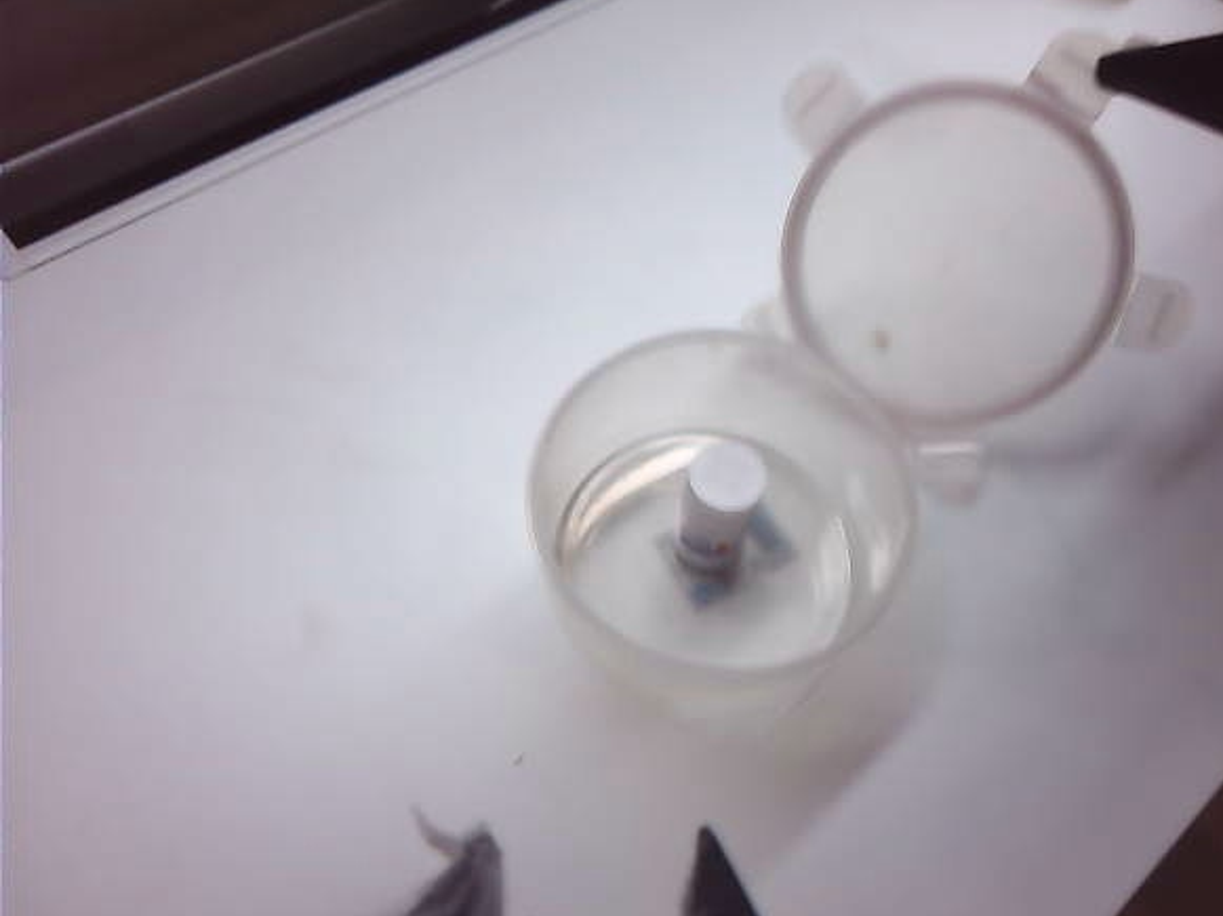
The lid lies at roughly 412 mm from the camera.
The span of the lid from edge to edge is 142 mm.
